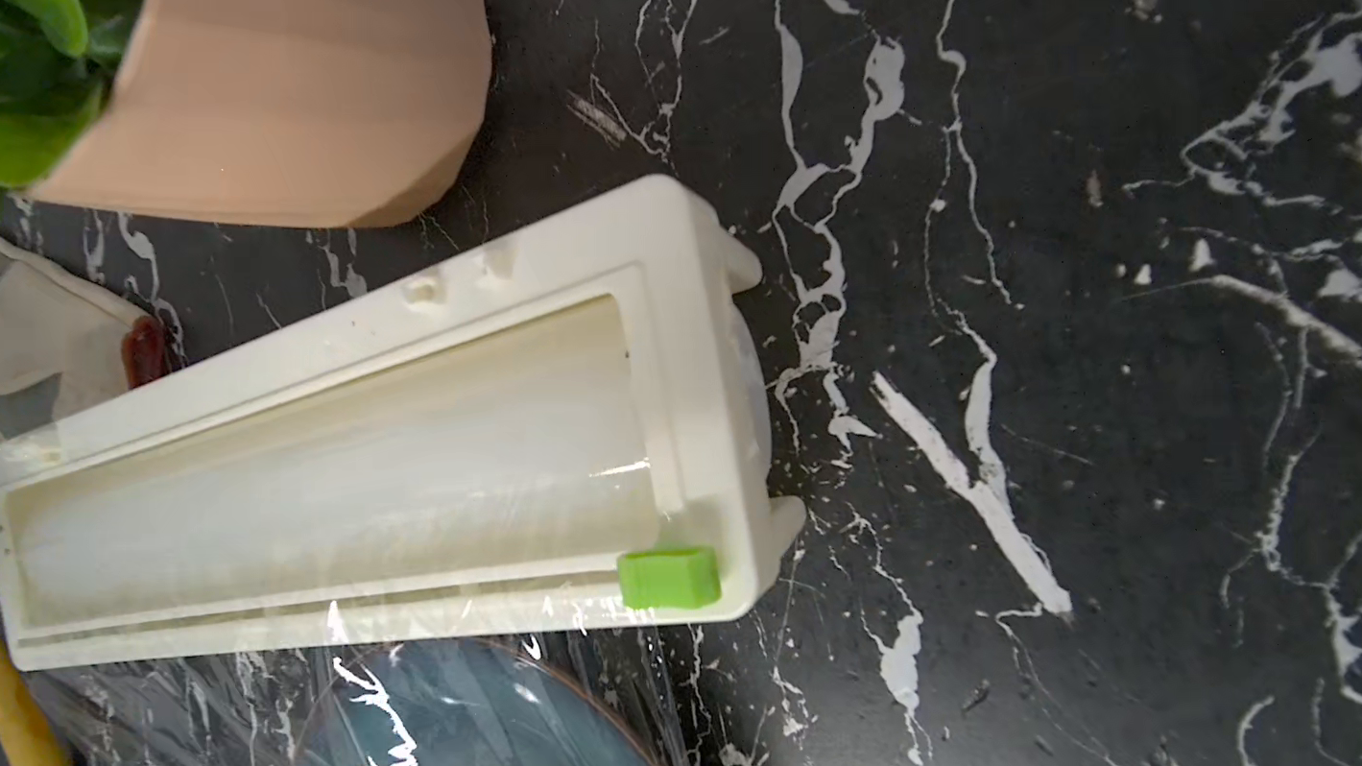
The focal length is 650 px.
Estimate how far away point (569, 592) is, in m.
0.157
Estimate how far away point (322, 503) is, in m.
0.200
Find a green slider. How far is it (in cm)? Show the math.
Position in the image: (666, 578)
Edges: (620, 585), (719, 576)
Span in pixels = sqrt((719 - 620)**2 + (585 - 576)**2) = 99 px
Real span ~ 2.2 cm
Depth = focal length * real span / span in pixels = 650 * 2.2 / 99 = 14.4 cm
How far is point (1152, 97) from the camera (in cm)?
16.4
